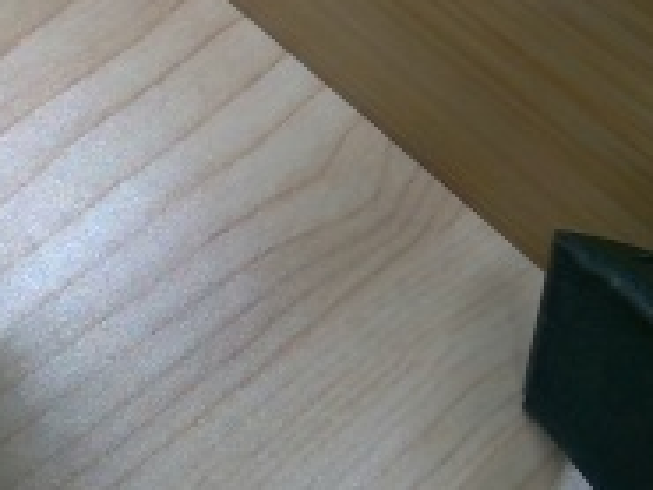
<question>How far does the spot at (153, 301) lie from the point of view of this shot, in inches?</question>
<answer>Roughly 4.1 in.</answer>
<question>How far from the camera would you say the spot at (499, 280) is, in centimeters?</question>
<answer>Roughly 11.5 cm.</answer>
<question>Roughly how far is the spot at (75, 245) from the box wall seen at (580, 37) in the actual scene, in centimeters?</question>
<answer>Roughly 6.8 cm.</answer>
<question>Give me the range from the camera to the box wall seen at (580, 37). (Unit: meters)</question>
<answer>Roughly 0.089 m.</answer>
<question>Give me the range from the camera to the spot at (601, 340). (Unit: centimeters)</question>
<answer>Roughly 8.4 cm.</answer>
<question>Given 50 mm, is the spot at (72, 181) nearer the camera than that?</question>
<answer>No.</answer>
